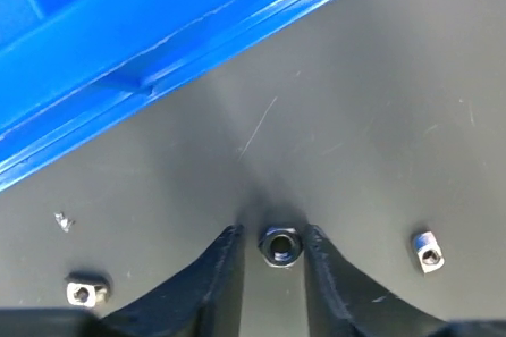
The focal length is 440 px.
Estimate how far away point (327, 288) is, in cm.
9.1
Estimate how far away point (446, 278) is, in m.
0.155
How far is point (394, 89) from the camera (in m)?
0.146
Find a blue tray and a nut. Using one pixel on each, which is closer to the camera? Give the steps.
Blue tray: at (53, 18), depth ≈ 6.1 cm
Nut: at (280, 245), depth ≈ 15.2 cm
Comparison: 6.1 < 15.2
Closer to the camera: blue tray
